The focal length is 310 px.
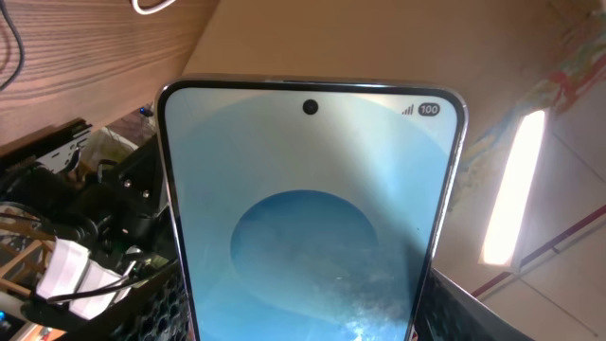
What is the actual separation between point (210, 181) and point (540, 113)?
8.646ft

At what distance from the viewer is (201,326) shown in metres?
0.093

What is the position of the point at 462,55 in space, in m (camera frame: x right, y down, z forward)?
(0.400, -0.292, 0.767)

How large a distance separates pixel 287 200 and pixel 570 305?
9.077 feet

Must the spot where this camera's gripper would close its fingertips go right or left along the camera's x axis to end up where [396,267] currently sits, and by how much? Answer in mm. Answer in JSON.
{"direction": "right", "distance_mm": 27}

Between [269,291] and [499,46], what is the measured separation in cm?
89.3

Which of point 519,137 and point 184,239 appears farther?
point 519,137

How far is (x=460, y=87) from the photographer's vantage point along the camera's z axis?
80.3 cm

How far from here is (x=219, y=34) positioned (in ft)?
2.665

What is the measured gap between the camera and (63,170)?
0.522 meters

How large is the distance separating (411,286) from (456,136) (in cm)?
4.4

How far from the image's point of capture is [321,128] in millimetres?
71

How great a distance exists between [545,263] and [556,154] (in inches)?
32.27

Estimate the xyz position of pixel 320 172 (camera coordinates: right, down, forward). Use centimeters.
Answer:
(0.4, 0.0, 7.5)

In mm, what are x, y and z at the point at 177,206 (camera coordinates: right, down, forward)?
(-32, 9, 79)

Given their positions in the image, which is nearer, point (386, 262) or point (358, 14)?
point (386, 262)

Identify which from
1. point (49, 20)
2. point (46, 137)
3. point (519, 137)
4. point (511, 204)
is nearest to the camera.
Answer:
point (49, 20)

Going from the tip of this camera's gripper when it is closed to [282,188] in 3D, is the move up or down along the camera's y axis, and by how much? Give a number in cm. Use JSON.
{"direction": "up", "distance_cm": 2.9}

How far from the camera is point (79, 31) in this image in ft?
1.277

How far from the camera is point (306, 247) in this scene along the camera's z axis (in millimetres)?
83

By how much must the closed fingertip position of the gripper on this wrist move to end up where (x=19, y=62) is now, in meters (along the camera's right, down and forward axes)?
(-0.313, -0.154, 0.241)

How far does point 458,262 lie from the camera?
2.494 metres

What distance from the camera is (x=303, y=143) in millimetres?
72

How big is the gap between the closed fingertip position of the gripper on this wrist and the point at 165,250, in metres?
0.398

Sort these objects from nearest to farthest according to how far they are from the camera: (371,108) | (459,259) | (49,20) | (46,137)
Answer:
(371,108)
(49,20)
(46,137)
(459,259)

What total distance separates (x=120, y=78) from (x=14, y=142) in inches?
8.20

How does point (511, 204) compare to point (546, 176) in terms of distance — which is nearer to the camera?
point (511, 204)
